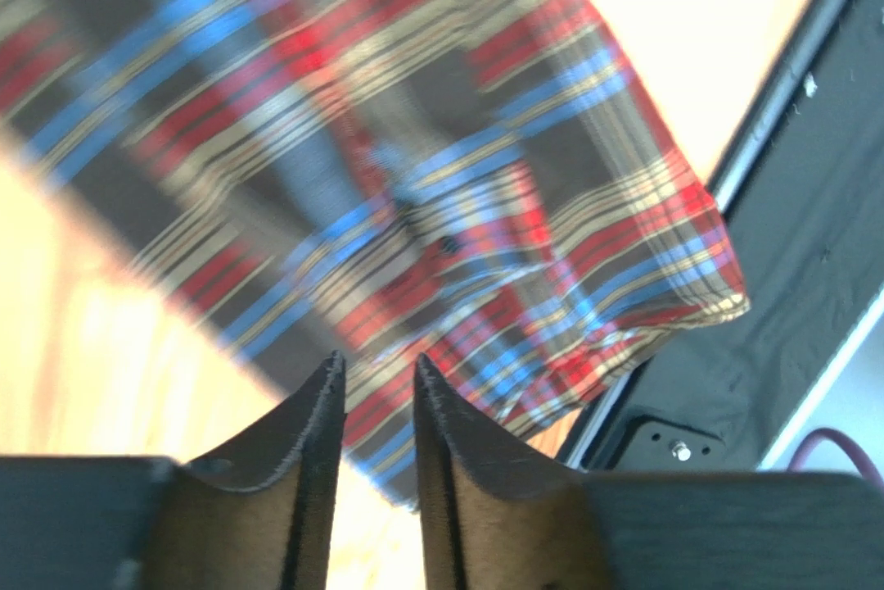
How far are the tips of the gripper jaws from the blurred shirt located at (x=440, y=222), in centimeters? Format: JSON
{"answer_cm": 14.3}
